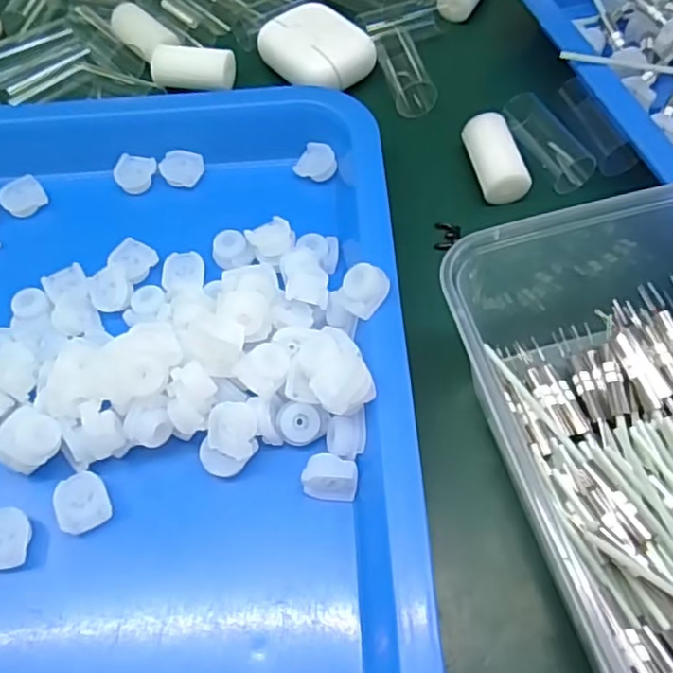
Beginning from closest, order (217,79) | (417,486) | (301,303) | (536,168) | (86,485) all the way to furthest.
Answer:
(417,486)
(86,485)
(301,303)
(536,168)
(217,79)

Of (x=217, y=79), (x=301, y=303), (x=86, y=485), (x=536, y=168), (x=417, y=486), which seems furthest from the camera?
(x=217, y=79)

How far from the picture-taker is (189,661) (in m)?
0.195

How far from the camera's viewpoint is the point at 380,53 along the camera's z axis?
329mm

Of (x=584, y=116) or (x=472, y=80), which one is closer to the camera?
(x=584, y=116)

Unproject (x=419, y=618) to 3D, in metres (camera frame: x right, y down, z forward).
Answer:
(0.023, 0.077, 0.174)

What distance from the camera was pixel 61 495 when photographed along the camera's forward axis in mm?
215

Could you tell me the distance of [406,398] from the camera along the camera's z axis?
0.687 feet

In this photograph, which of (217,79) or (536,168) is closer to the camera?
(536,168)

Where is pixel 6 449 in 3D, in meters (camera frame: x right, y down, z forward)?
(-0.109, 0.037, 0.213)

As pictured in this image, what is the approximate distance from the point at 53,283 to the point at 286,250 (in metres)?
0.097

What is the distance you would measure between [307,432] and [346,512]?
31mm

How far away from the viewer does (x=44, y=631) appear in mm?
204

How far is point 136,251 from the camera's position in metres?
0.271

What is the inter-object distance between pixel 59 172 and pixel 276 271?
4.90 inches

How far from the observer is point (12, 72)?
0.341 metres

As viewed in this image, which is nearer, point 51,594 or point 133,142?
point 51,594

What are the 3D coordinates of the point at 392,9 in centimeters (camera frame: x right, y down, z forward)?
(3.1, -18.2, 35.1)

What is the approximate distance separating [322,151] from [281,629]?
20.2cm

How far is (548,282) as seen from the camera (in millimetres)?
257

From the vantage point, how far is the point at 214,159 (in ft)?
0.991

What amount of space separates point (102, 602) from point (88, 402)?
65 millimetres

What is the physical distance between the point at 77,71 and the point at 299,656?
0.318m
